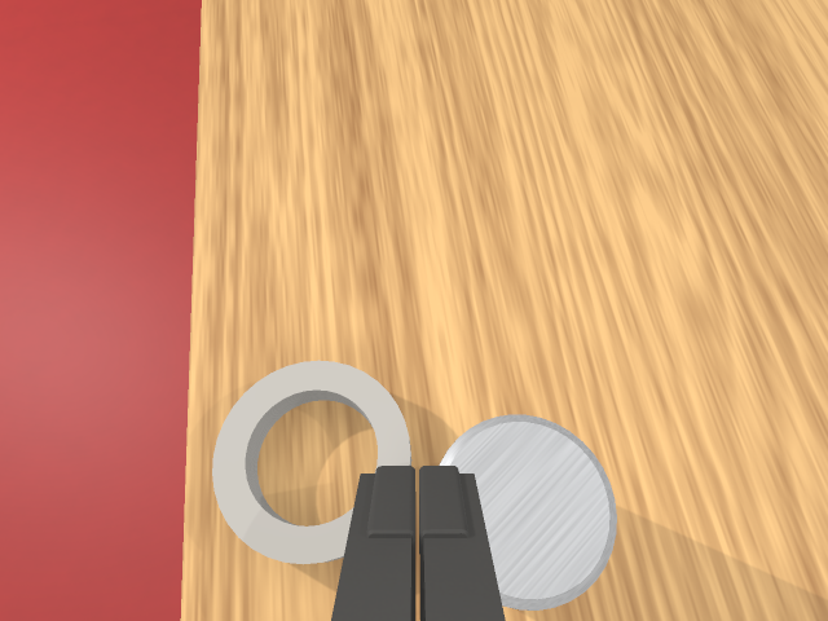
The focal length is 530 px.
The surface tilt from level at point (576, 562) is 0 deg.
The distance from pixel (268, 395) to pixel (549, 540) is 18.4 cm.
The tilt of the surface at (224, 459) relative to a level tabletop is 0 deg.
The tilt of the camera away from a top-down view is 24 deg.
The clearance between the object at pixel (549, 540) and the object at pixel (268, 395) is 1.6 cm.
